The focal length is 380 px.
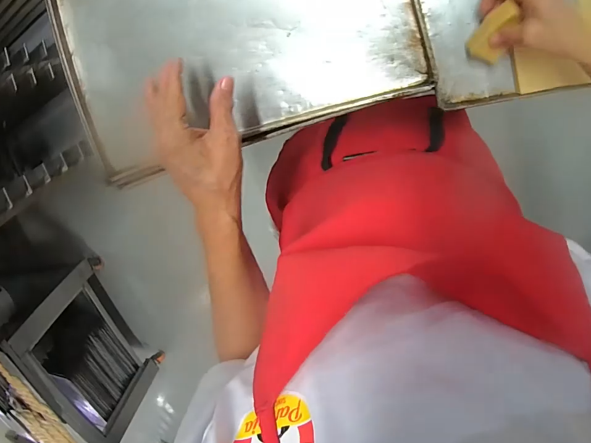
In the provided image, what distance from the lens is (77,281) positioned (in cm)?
173.4

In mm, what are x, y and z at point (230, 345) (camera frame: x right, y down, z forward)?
(-74, 136, 399)

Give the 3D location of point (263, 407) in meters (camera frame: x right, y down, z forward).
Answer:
(-0.025, 0.122, 0.229)

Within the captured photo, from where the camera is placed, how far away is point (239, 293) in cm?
37.9

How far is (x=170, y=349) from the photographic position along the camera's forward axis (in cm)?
215.5

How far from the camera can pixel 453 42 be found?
422mm

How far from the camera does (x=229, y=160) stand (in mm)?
338

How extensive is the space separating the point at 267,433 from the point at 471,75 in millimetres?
470

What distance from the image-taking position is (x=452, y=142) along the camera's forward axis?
0.56 meters

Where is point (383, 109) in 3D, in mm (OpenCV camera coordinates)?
(144, -186, 598)

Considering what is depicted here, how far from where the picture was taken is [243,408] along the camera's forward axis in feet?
0.79

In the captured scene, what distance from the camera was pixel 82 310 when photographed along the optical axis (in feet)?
5.58

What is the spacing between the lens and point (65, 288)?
167.3cm
